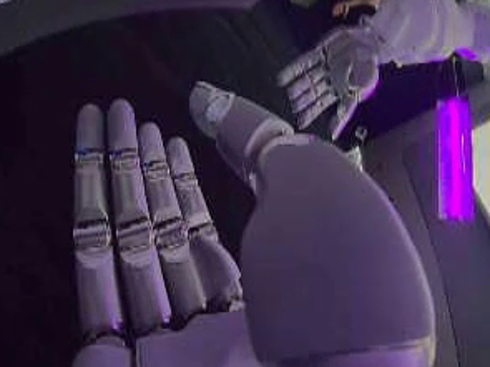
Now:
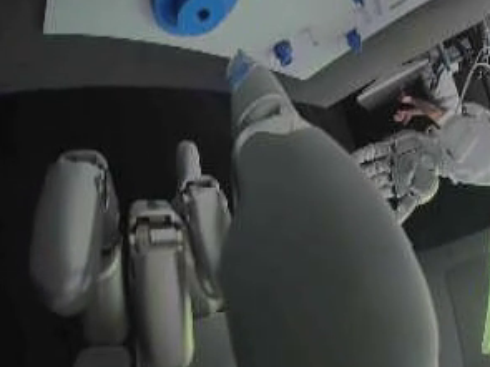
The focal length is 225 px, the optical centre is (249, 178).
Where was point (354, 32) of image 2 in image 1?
out of view
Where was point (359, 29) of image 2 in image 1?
out of view
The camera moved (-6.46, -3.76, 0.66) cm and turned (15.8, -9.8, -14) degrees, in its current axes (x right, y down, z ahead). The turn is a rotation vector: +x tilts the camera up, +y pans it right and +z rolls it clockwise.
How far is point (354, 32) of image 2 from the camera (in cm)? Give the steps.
Same point in image 1: out of view, so can't triangulate
Depth by eye ≈ 27.6 cm
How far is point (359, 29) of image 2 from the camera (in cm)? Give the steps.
Same point in image 1: out of view, so can't triangulate
Depth by eye ≈ 28.1 cm
